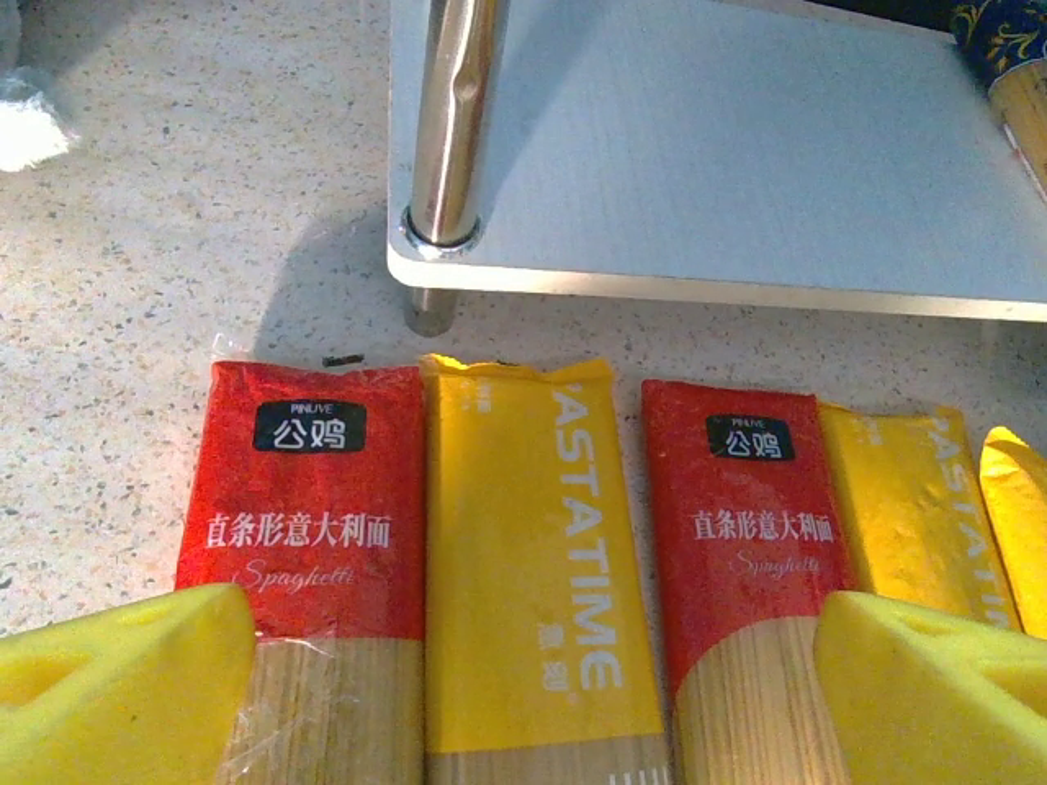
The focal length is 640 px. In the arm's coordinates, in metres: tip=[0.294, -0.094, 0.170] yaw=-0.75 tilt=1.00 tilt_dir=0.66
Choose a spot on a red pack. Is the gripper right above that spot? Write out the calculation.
Red pack: pixel (306, 507)
Going straight down, the gripper lands at: (431, 689)
Error right in the image ≈ -0.049 m
Error up in the image ≈ 0.056 m
Image right, in the arm's axes = (cos(yaw), sin(yaw)) = (cos(-0.75), sin(-0.75)) = (0.732, -0.682)
Image up, in the arm's axes = (-sin(yaw), cos(yaw)) = (0.682, 0.732)
Move = error right · image right + error up · image up = -0.049 · (0.732, -0.682) + 0.056 · (0.682, 0.732) = (0.002, 0.074) m
New position = tip + move = (0.294, -0.094) + (0.002, 0.074) = (0.296, -0.020) m
Length of the move = √(0.002² + 0.074²) = 0.074 m
Lined up (within 0.02 m)? 0.074 ≥ 0.02, so no
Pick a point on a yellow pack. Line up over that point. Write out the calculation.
Yellow pack: pixel (921, 547)
Going straight down, the gripper lands at: (431, 689)
Error right in the image ≈ 0.204 m
Error up in the image ≈ 0.059 m
Image right, in the arm's axes = (cos(yaw), sin(yaw)) = (cos(-0.75), sin(-0.75)) = (0.732, -0.682)
Image up, in the arm's axes = (-sin(yaw), cos(yaw)) = (0.682, 0.732)
Move = error right · image right + error up · image up = 0.204 · (0.732, -0.682) + 0.059 · (0.682, 0.732) = (0.190, -0.096) m
New position = tip + move = (0.294, -0.094) + (0.190, -0.096) = (0.484, -0.190) m
Length of the move = √(0.190² + (-0.096)²) = 0.213 m
Lined up before moving (within 0.02 m)? 0.213 ≥ 0.02, so no
